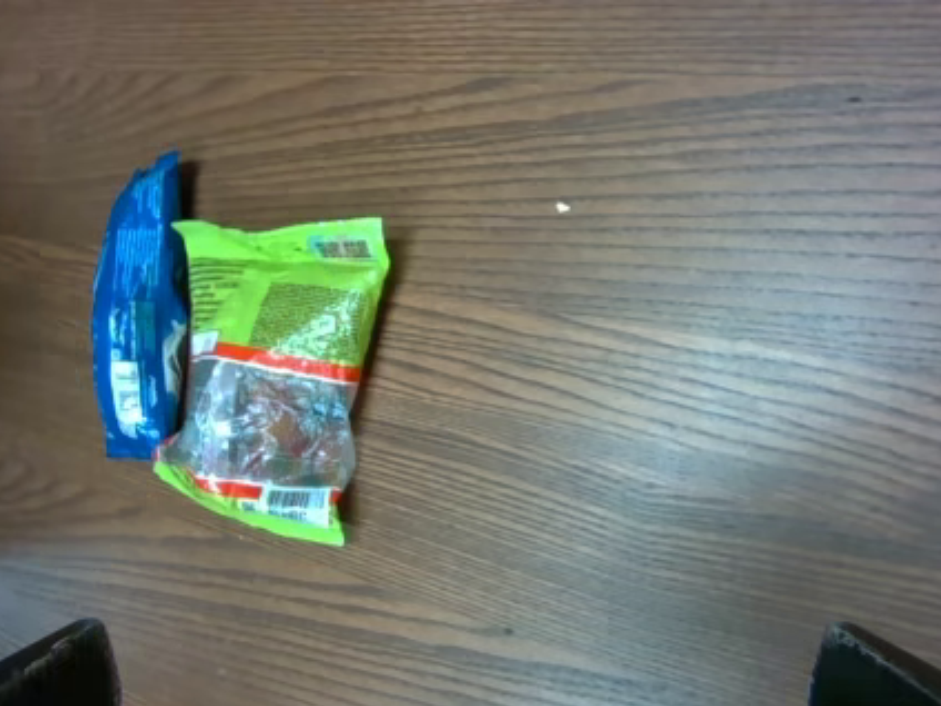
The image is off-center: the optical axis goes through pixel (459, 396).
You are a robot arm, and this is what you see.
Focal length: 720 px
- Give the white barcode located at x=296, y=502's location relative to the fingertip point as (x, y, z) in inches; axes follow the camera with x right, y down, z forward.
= (-3.5, 0.9, 11.9)
